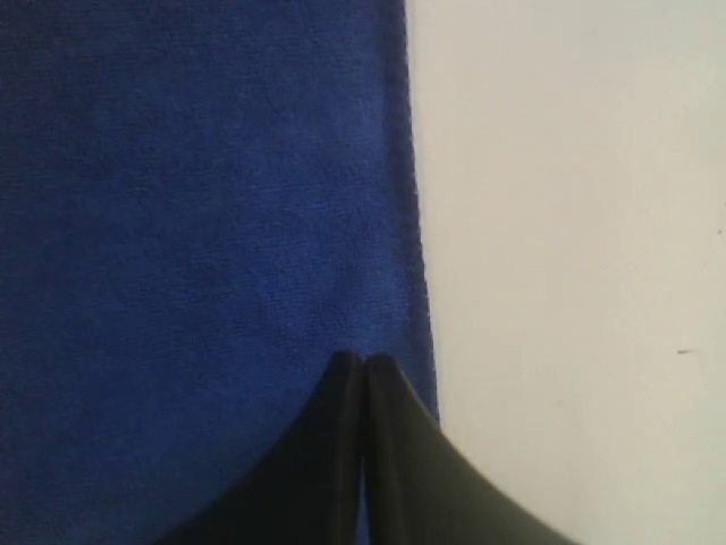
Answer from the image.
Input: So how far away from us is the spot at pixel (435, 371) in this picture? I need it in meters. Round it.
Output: It's 0.16 m away.
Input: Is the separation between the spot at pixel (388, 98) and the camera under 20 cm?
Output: Yes.
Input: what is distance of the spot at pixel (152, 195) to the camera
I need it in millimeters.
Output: 134 mm or so.
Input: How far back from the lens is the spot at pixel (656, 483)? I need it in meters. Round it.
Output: Somewhere near 0.18 m.
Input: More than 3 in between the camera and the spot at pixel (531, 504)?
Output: Yes.
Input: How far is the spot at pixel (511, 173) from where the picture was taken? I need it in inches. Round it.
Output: 6 in, roughly.
